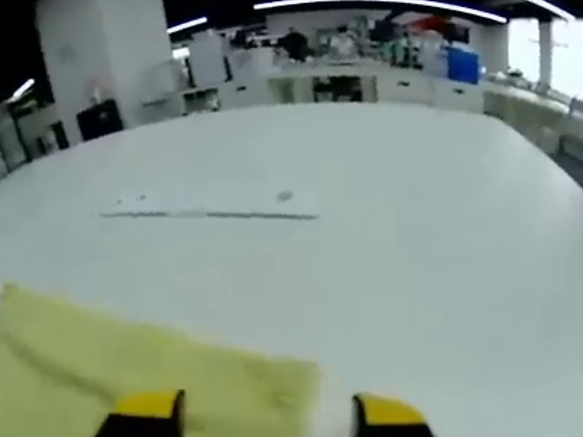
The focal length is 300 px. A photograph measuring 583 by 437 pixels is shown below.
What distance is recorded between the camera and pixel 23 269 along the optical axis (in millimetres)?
265

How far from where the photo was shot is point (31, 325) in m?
0.179

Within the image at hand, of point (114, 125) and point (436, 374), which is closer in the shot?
point (436, 374)

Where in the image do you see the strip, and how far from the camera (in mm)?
(208, 211), 311 mm

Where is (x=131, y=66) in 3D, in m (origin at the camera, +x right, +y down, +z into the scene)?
(-1.441, -1.493, 2.234)

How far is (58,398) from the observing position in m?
0.123

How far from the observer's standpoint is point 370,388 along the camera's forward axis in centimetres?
13.4

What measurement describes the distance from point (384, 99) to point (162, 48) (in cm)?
233.2

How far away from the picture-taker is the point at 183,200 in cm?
34.4

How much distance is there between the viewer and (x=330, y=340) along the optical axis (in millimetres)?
164

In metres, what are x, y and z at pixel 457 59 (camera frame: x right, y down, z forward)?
(1.249, -1.216, 1.731)

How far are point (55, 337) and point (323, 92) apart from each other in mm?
4622

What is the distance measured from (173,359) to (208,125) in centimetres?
63.7

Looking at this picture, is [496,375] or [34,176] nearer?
[496,375]

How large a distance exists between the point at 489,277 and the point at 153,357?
9.69 inches

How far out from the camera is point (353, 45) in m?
4.548

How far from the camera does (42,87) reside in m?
2.129

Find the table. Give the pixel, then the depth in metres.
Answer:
[475,260], 0.206 metres

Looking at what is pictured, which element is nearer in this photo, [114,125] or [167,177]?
[167,177]
